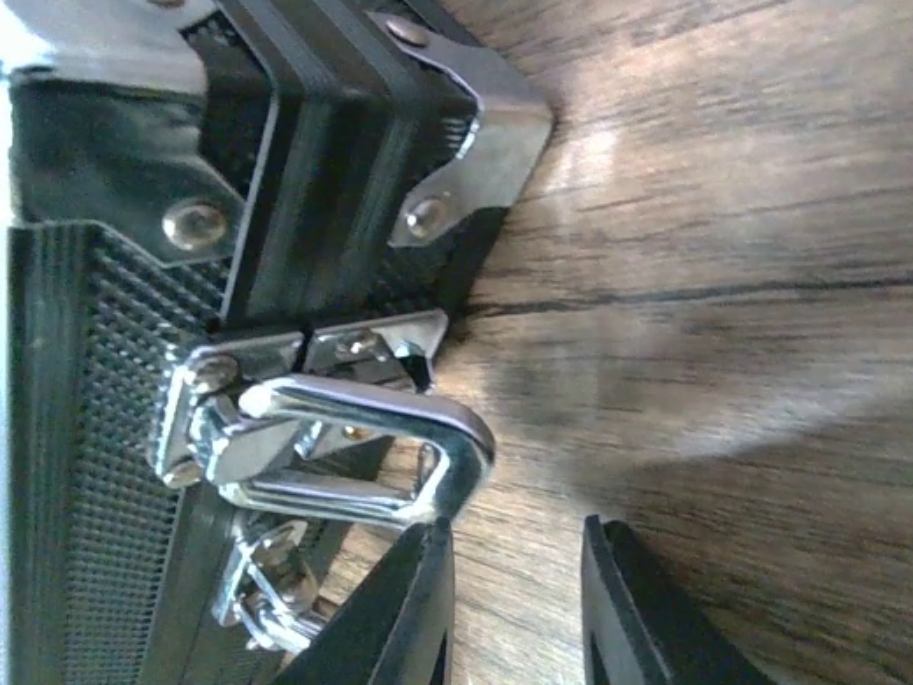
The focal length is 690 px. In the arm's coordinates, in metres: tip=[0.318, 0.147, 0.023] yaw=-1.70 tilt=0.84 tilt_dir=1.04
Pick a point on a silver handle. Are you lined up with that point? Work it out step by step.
Silver handle: at (436, 420)
Going straight down, the gripper lands at: (569, 537)
Offset right in the image ≈ -0.004 m
Offset up in the image ≈ 0.022 m
Image right, in the arm's axes = (cos(yaw), sin(yaw)) = (cos(-1.70), sin(-1.70)) = (-0.129, -0.992)
Image up, in the arm's axes = (-sin(yaw), cos(yaw)) = (0.992, -0.129)
Move = offset right · image right + offset up · image up = -0.004 · (-0.129, -0.992) + 0.022 · (0.992, -0.129) = (0.022, 0.001) m
Target = tip + move = (0.318, 0.147) + (0.022, 0.001) = (0.340, 0.148) m
Distance to move = √(0.022² + 0.001²) = 0.022 m
Lined up (within 0.02 m)? 0.022 ≥ 0.02, so no
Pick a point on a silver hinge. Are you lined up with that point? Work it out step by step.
Silver hinge: at (257, 406)
Going straight down, the gripper lands at: (569, 537)
Offset right in the image ≈ -0.016 m
Offset up in the image ≈ 0.024 m
Image right, in the arm's axes = (cos(yaw), sin(yaw)) = (cos(-1.70), sin(-1.70)) = (-0.129, -0.992)
Image up, in the arm's axes = (-sin(yaw), cos(yaw)) = (0.992, -0.129)
Move = offset right · image right + offset up · image up = -0.016 · (-0.129, -0.992) + 0.024 · (0.992, -0.129) = (0.026, 0.013) m
Target = tip + move = (0.318, 0.147) + (0.026, 0.013) = (0.344, 0.160) m
Distance to move = √(0.026² + 0.013²) = 0.029 m
Lined up (within 0.02 m)? 0.029 ≥ 0.02, so no
